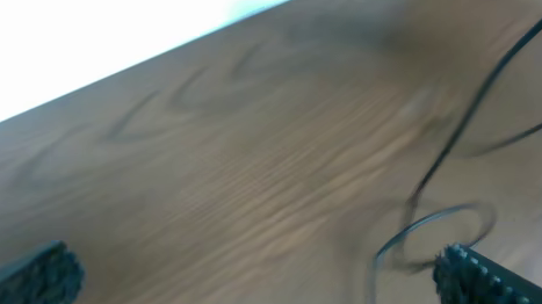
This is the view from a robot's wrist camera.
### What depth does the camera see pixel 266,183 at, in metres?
0.451 metres

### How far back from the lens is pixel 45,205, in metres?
0.395 metres

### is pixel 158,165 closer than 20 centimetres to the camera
Nope

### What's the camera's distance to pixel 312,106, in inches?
21.3 inches

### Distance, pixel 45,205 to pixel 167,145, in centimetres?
14.7 centimetres

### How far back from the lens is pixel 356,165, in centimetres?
48.8 centimetres

